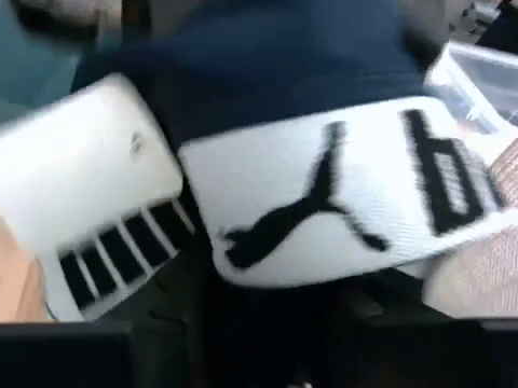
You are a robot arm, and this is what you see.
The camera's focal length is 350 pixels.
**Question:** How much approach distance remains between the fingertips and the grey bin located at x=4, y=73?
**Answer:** About 24.6 cm, forward only.

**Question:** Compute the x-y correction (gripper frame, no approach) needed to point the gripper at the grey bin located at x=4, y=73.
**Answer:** Move 21.4 cm to the left and 4.6 cm up.

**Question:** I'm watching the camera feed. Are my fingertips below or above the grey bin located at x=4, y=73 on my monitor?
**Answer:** In the picture, the fingertips are below the grey bin located at x=4, y=73.

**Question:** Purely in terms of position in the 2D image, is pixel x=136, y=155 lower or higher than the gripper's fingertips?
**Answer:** Pixel x=136, y=155 is higher in the 2D image.

